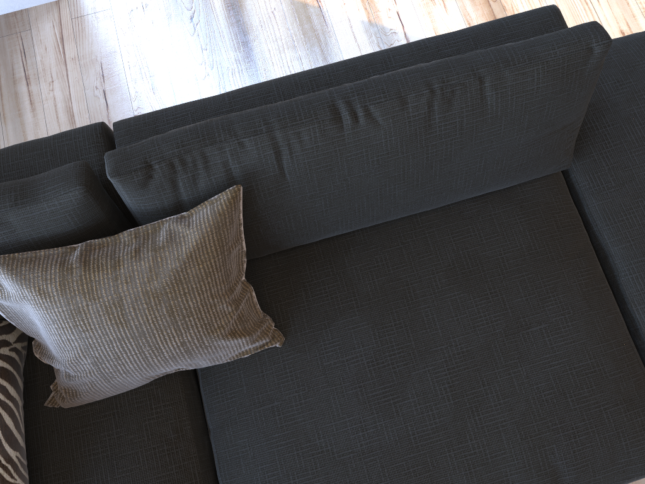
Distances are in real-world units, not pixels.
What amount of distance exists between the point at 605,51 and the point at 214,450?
110 cm

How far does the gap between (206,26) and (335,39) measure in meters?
0.44

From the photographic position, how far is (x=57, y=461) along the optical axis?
1.15 meters

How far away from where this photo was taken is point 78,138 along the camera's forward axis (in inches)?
44.1

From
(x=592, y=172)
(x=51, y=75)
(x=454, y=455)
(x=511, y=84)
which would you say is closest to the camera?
(x=511, y=84)

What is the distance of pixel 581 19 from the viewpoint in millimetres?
1825

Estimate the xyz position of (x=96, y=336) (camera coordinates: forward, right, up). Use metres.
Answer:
(1.02, -0.41, -0.16)

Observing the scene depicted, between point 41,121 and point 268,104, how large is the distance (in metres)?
1.05

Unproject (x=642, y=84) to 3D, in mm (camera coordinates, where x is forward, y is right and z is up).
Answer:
(1346, 771, 400)

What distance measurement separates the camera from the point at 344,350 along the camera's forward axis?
1.19 metres

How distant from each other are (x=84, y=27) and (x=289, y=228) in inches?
49.6

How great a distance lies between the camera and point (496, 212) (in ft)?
4.18

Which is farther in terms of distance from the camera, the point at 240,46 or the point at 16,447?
the point at 240,46

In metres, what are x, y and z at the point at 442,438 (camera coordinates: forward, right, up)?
(1.13, 0.24, -0.38)

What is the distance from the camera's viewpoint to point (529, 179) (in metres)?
1.27

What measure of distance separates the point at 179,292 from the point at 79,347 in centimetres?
22

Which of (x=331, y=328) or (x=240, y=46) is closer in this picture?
(x=331, y=328)

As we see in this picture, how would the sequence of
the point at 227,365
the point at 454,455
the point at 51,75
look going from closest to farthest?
the point at 454,455 < the point at 227,365 < the point at 51,75

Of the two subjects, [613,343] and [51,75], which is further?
[51,75]

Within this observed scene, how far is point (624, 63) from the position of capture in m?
1.37

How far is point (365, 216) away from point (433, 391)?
39 centimetres

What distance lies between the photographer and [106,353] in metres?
1.04

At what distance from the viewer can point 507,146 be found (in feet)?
3.69
